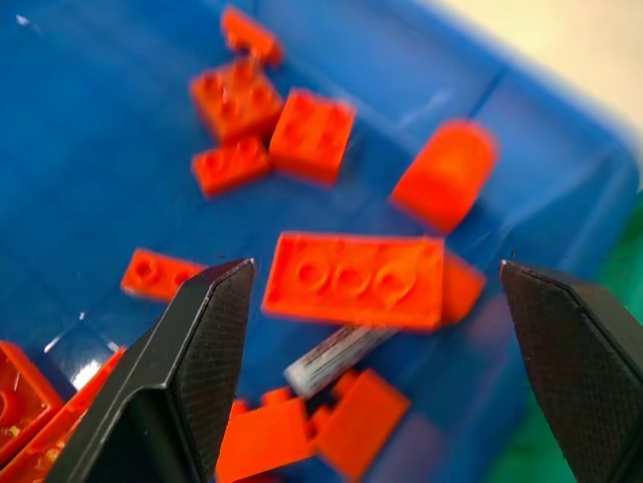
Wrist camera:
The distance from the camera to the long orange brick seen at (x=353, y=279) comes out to 0.141 m.
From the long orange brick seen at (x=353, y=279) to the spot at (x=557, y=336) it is 0.072 m.
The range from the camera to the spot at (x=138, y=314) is 0.153 m.
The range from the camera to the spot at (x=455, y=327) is 0.158 m.
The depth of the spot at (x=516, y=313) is 0.095 m.
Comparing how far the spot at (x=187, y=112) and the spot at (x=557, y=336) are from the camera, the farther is the spot at (x=187, y=112).
